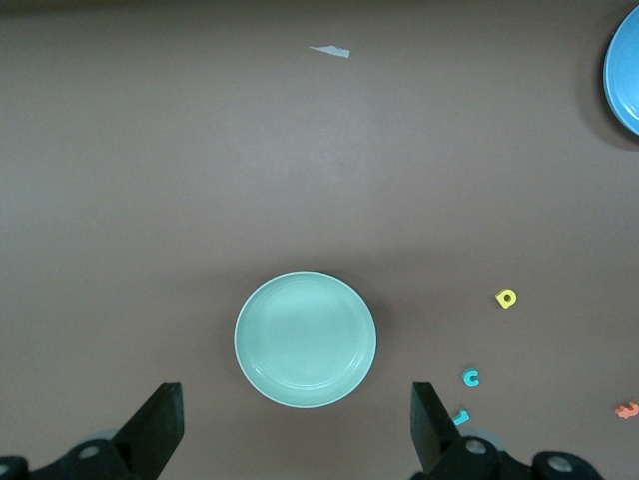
Q1. What's the depth of the spot at pixel (436, 436) in this frame?
A1. Roughly 11.5 cm

Q2. If you stretched a string from the spot at pixel (90, 80) straight to the spot at pixel (412, 297), how long would it be?
A2. Roughly 53.8 cm

Q3. If I drew a straight line from the spot at pixel (436, 436) to the spot at pixel (560, 225), how long would it be?
A3. Roughly 53.7 cm

Q4. Camera distance of the spot at pixel (412, 297)?
A4. Roughly 55.9 cm

Q5. What's the range from the camera to the spot at pixel (480, 242)?
A5. Roughly 55.0 cm

Q6. what is distance of the spot at pixel (560, 225) to the camera
A6. Roughly 54.8 cm

Q7. For this image, determine the depth of the spot at pixel (373, 383).
A7. Roughly 57.3 cm

Q8. Let me check the distance from the spot at pixel (373, 383) to the spot at pixel (480, 242).
A8. Roughly 25.8 cm

